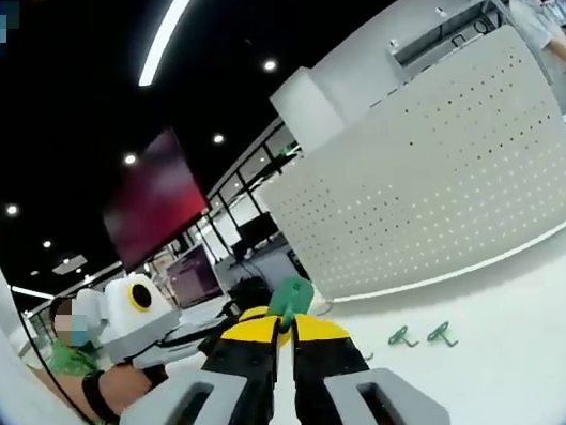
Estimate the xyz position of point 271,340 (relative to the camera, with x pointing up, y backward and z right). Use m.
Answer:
(-0.052, -0.081, -0.005)

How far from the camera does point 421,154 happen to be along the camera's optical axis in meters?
0.330

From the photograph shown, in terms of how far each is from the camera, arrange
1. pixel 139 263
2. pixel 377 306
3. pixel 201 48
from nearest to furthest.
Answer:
1. pixel 377 306
2. pixel 139 263
3. pixel 201 48

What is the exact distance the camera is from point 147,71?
129.5cm

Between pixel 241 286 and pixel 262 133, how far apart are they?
292.6cm

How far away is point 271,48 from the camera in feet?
8.063

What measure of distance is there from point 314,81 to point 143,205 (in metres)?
2.578

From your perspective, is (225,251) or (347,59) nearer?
(347,59)

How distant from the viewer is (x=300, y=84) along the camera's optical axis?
8.548ft

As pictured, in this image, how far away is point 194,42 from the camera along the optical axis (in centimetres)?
183.0

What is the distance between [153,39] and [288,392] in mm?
1971

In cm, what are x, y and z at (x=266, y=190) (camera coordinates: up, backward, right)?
(5.9, -59.2, -4.2)

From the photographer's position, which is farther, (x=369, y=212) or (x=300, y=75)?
(x=300, y=75)

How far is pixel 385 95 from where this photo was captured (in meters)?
2.249

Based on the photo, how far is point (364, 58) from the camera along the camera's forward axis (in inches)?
87.09

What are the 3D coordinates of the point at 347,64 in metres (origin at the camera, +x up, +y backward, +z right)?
(1.898, -2.376, 0.822)

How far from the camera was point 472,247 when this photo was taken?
0.315 meters

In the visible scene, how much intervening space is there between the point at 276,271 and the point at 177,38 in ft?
9.233

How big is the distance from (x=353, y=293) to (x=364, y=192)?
27.6cm

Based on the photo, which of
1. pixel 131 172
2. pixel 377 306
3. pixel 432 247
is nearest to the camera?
pixel 432 247

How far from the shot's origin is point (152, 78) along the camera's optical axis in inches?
55.08

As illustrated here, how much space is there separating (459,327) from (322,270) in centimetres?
38.0

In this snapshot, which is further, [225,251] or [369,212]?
[225,251]
